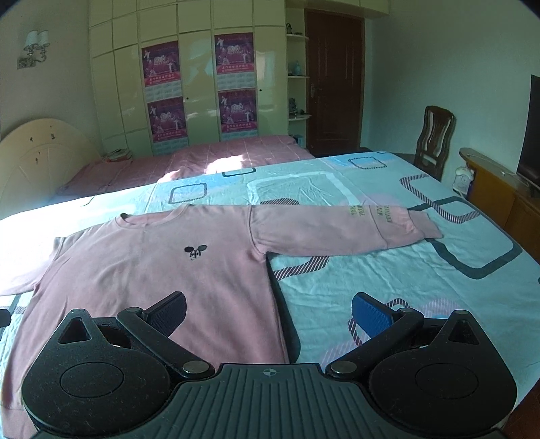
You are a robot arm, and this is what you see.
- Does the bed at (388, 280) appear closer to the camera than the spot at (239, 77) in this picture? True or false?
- True.
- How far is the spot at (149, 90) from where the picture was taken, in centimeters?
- 210.8 cm.
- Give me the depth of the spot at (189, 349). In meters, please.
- 0.291 m.
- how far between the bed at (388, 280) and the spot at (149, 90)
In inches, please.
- 108.6 in.
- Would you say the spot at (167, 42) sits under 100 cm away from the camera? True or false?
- False.
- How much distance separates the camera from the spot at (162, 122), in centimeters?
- 234.0 cm.
